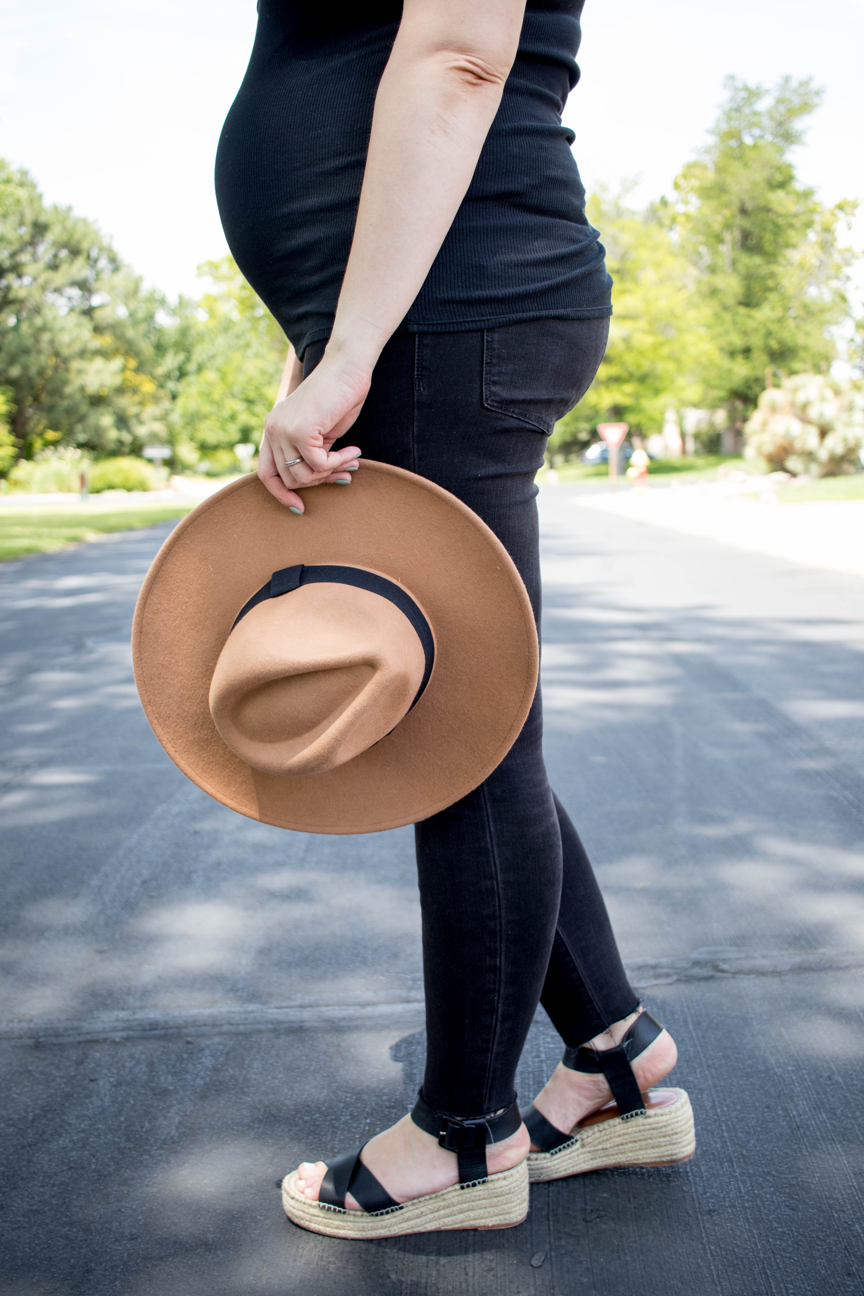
### What depth would a depth sensor at the camera report for the black skinny jeans?
4.9 feet

### What depth would a depth sensor at the camera report for the black espadrille wedge sandal at (433, 1207)?
5.1 feet

### What depth would a depth sensor at the camera report for the tan felt fedora hat?
4.4 feet

### What depth would a depth sensor at the camera report for the hat crown?
4.5 feet

### What depth would a depth sensor at the camera report for point (358, 495)?
4.7 feet

### What depth would a depth sensor at the camera report for point (549, 198)?
4.7 feet

### How much distance separates the camera from point (85, 1106)?
5.9 feet

